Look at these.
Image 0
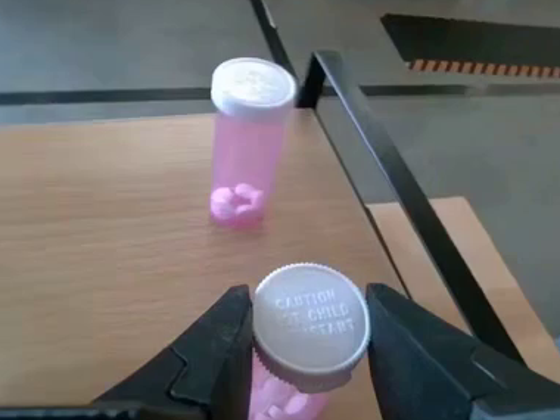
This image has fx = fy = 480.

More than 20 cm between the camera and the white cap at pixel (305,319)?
No

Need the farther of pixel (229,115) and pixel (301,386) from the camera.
Pixel (229,115)

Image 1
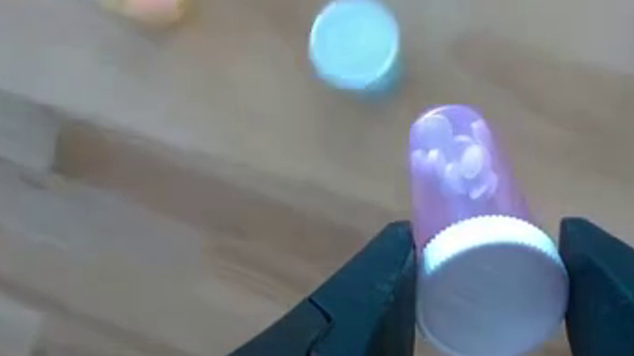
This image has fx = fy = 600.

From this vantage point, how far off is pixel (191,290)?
41.6 cm

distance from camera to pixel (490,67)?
23.1 cm

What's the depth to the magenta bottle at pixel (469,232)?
9.0 cm

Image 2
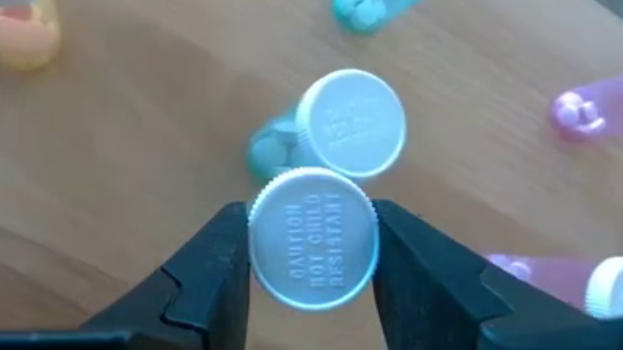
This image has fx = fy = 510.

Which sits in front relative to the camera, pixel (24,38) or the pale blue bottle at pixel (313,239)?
The pale blue bottle at pixel (313,239)

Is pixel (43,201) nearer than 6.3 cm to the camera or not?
No

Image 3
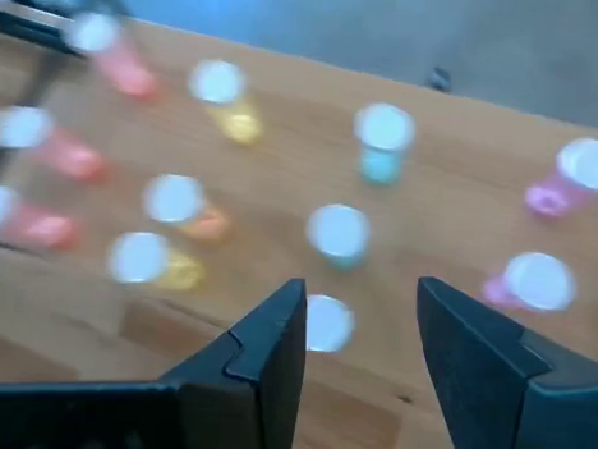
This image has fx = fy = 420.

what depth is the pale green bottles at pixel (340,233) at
20.8 cm

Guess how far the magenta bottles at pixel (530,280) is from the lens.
18.9 cm

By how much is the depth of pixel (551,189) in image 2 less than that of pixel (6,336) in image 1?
21.4 cm

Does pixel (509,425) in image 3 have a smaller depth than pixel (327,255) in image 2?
Yes

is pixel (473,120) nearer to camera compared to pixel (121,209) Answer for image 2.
No

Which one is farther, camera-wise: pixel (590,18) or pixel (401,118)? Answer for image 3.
Pixel (590,18)

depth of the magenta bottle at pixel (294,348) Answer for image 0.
9.4 cm

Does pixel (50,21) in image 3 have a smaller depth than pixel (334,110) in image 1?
No

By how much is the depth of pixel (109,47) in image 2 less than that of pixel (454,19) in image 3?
128.1 cm

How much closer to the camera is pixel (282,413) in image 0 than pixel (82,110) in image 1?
12.9 cm

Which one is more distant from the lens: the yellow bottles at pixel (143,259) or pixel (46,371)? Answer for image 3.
Pixel (46,371)

